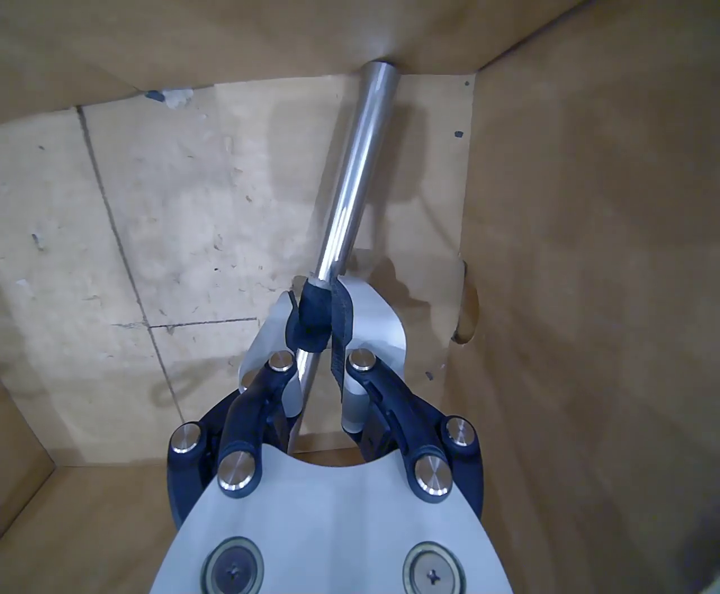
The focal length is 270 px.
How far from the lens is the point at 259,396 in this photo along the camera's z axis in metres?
0.08

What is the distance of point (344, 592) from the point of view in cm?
4.9

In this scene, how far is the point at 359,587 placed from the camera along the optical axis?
0.05m

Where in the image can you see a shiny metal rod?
[354,169]

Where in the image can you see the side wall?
(562, 225)
